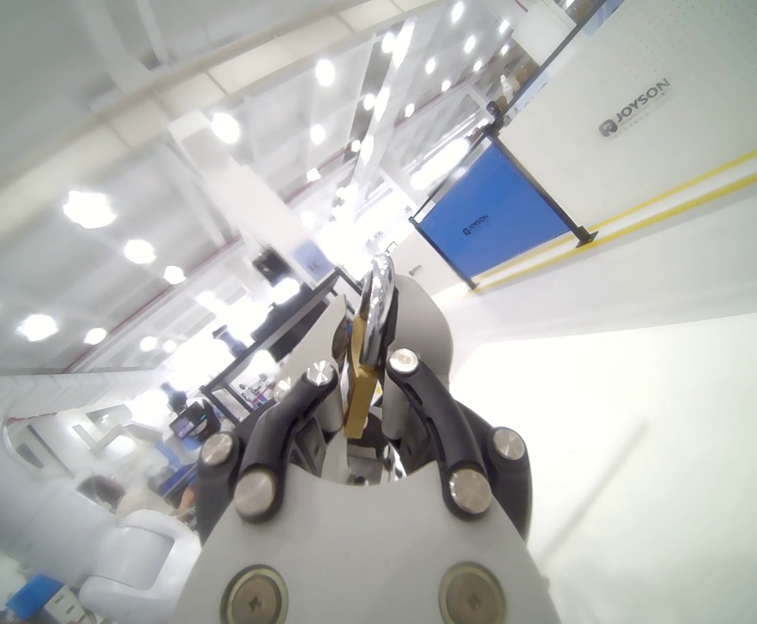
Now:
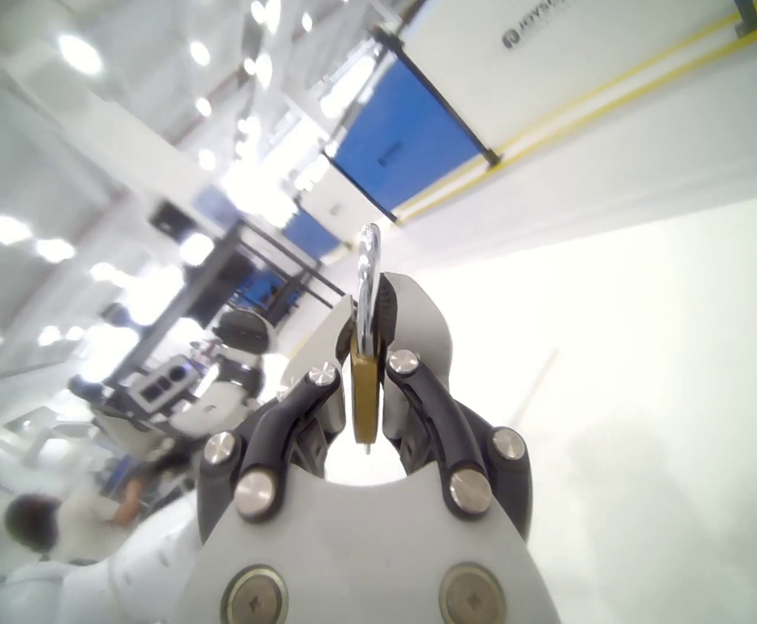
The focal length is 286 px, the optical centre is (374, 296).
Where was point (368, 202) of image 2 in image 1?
[448, 267]
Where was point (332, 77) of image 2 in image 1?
[425, 156]
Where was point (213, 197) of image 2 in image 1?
[309, 250]
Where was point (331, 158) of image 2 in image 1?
[417, 225]
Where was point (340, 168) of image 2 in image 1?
[425, 234]
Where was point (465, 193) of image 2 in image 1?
[550, 268]
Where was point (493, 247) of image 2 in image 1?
[580, 327]
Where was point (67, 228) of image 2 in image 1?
[186, 258]
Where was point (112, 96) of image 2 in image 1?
[245, 160]
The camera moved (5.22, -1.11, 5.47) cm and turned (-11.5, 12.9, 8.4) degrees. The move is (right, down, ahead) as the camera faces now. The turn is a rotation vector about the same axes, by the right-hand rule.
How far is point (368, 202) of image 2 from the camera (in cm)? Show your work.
Match in image 1: (448, 267)
Lens distortion: small
Without the rotation = (448, 267) rotated by (11.5, -12.9, -8.4) degrees = (374, 203)
Shift in x = 374 − 368 = 6 px, too small to triangulate
Depth by eye ≈ 335.7 cm
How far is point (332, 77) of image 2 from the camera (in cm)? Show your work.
Match in image 1: (425, 156)
Lens distortion: small
Without the rotation = (425, 156) rotated by (11.5, -12.9, -8.4) degrees = (334, 75)
Shift in x = 334 − 332 = 2 px, too small to triangulate
Depth by eye ≈ 518.8 cm
